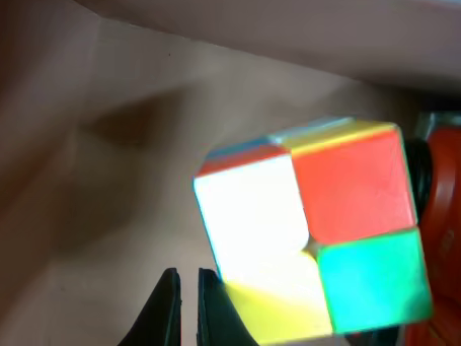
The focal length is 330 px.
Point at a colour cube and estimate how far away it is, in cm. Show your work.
Pixel: (303, 190)
Edge pixels: (211, 249), (415, 212)
Apparent size = √((415 - 211)² + (249 - 212)²) = 207 px
Actual size ≈ 4.8 cm
Depth = focal length × actual size / apparent size = 330 × 4.8 / 207 = 7.7 cm
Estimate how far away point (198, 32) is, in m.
0.113
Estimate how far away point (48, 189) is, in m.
0.121
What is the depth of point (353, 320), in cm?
8.0
